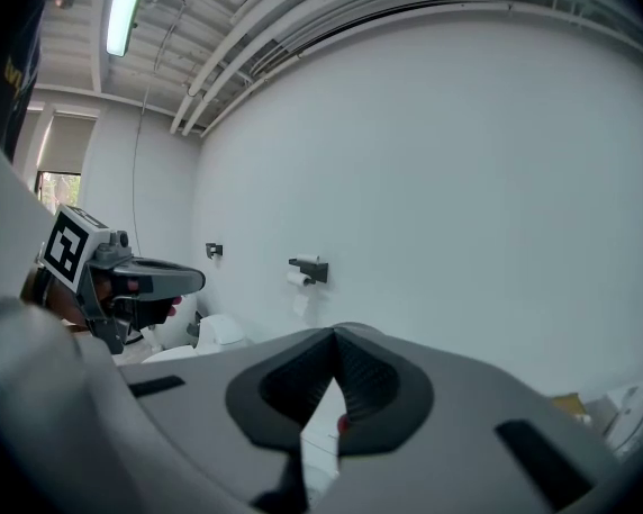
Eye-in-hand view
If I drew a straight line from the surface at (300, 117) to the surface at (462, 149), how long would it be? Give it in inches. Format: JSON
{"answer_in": 34.0}

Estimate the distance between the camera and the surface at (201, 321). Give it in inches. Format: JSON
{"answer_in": 40.1}

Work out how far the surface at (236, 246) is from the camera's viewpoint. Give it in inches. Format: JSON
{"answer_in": 49.2}

